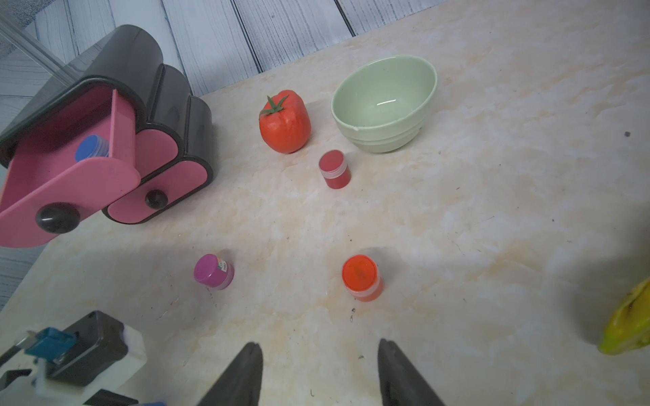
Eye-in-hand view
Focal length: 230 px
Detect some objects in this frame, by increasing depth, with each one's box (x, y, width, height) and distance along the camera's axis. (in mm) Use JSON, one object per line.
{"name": "orange jar", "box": [342, 255, 42, 47], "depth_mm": 191}
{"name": "black pink drawer organizer", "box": [0, 25, 213, 222], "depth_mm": 253}
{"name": "purple jar", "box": [194, 254, 41, 36], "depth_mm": 253}
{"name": "red jar", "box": [319, 150, 32, 39], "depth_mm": 260}
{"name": "light green bowl", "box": [331, 55, 106, 98], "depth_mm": 297}
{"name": "red tomato", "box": [259, 90, 52, 64], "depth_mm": 300}

